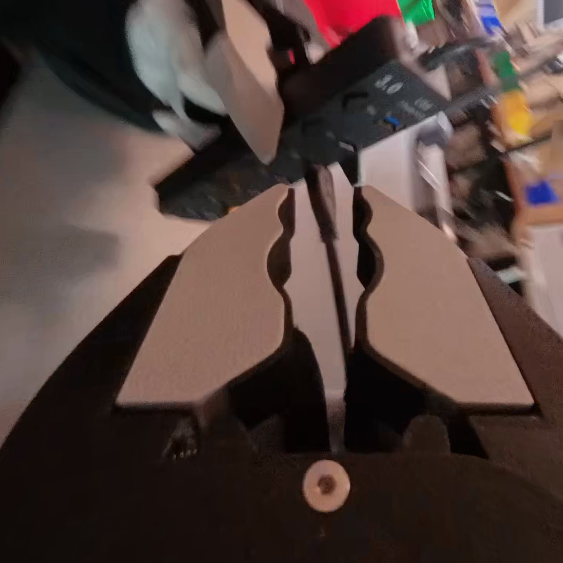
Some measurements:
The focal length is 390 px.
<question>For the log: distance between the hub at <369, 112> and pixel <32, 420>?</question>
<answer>around 13.5 centimetres</answer>
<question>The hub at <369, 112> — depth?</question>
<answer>around 14.3 centimetres</answer>
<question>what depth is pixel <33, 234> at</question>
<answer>around 24.0 centimetres</answer>
